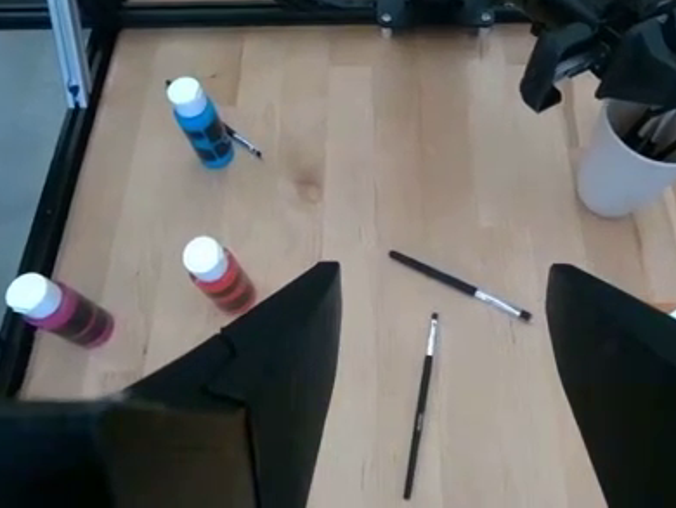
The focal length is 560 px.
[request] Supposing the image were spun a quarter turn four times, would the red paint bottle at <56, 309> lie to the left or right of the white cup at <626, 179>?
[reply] Left
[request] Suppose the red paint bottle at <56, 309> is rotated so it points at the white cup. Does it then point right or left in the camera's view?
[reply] Right
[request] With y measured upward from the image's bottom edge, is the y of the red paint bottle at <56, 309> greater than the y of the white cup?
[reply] No
